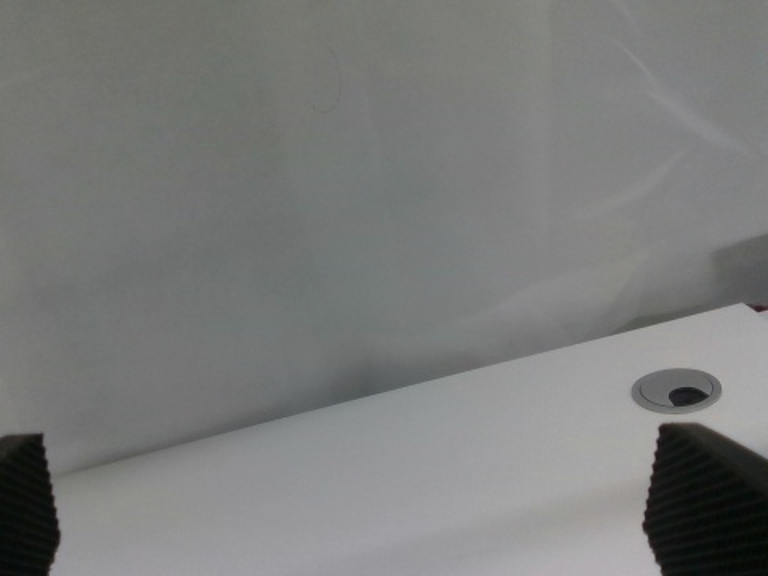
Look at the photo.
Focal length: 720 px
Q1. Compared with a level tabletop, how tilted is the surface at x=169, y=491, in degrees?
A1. 0 degrees

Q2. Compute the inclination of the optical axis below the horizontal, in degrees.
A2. 20 degrees

